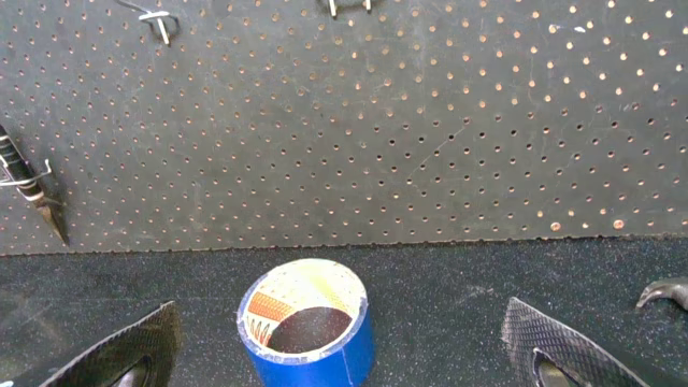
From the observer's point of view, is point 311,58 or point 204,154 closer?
point 311,58

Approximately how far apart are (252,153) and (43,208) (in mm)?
268

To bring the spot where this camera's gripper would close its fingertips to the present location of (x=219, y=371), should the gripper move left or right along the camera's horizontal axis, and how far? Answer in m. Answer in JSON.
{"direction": "left", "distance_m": 0.092}

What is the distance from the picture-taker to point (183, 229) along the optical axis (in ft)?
1.279

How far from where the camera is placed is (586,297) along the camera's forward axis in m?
0.267

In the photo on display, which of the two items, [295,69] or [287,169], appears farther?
[287,169]

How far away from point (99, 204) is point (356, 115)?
311mm

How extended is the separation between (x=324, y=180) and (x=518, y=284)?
19.1 cm

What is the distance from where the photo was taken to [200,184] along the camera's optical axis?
364 millimetres

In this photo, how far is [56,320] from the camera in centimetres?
33.4

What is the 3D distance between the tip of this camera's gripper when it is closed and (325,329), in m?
0.195

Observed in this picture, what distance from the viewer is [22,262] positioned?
43.2 centimetres

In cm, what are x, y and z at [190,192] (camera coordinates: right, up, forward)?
(-15.9, 0.4, 37.0)

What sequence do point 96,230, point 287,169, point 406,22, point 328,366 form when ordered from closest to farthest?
point 328,366 < point 406,22 < point 287,169 < point 96,230

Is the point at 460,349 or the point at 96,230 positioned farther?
the point at 96,230

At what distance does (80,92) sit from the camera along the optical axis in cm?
34.8

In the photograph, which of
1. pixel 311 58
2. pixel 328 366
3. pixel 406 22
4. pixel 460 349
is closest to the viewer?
pixel 328 366

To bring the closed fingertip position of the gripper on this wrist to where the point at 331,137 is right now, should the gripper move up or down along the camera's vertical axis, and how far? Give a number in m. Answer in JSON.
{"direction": "up", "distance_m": 0.085}

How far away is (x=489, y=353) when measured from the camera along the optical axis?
0.241 metres

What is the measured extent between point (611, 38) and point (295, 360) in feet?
1.019

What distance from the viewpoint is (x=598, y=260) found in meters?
0.297

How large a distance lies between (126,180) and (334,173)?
0.230 meters

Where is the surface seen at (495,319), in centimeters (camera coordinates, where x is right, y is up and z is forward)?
(11.5, -9.2, 26.3)

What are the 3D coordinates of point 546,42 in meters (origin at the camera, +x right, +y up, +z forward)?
(0.153, 0.116, 0.261)

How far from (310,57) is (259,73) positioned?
1.91 inches

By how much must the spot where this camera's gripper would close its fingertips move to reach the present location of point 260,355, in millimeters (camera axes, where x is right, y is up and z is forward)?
(-49, -65, 112)

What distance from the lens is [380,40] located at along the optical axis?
0.920 ft
